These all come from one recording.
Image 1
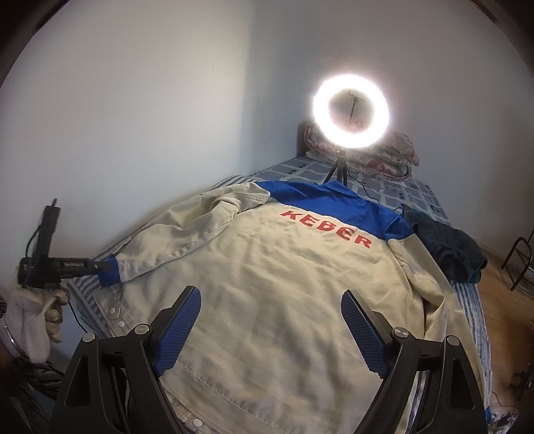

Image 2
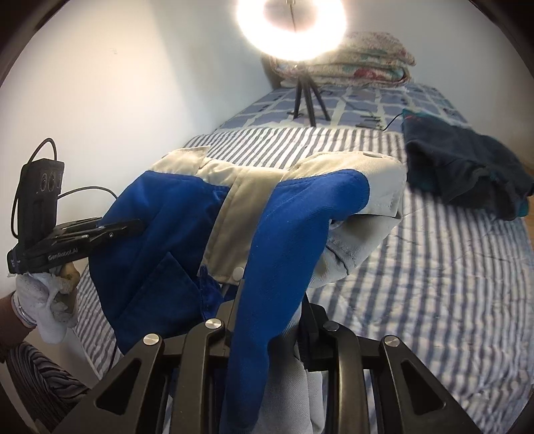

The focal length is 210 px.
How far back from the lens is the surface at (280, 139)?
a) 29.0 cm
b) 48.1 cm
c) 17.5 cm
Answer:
b
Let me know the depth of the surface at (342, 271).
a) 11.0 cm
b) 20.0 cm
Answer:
a
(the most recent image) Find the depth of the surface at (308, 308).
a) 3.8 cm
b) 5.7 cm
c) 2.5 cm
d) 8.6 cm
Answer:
d
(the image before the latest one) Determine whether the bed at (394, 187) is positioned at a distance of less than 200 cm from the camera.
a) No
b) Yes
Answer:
b
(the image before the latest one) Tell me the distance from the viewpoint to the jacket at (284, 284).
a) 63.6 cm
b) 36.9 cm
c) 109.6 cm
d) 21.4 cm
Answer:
b
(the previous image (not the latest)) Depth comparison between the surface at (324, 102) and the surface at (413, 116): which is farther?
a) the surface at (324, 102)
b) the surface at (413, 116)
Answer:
b
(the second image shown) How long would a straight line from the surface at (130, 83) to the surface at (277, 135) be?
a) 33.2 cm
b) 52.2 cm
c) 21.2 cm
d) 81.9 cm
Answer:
b
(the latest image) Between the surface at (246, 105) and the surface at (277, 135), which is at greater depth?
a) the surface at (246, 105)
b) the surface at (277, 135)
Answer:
a
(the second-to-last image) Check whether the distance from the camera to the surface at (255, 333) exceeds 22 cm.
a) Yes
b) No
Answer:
a
